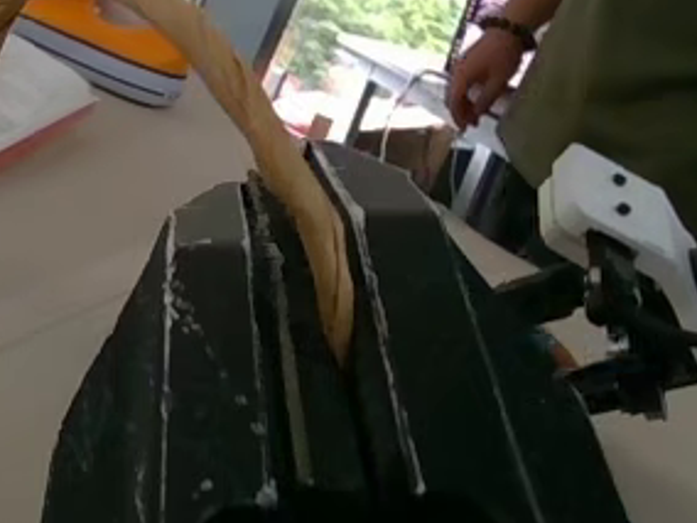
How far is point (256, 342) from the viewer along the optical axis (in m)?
0.065

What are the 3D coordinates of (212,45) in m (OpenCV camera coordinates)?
(-0.011, -0.017, 0.075)

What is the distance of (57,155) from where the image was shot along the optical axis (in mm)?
581

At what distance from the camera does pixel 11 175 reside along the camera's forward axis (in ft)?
1.722

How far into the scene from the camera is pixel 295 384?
65mm

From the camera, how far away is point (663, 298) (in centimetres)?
42.8

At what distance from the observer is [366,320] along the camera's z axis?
0.220 ft

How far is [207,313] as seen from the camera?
0.066 m

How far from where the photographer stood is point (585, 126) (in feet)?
3.571

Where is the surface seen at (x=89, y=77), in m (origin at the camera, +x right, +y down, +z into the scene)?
(-0.195, -0.139, 0.707)

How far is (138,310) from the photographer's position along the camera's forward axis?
0.224ft
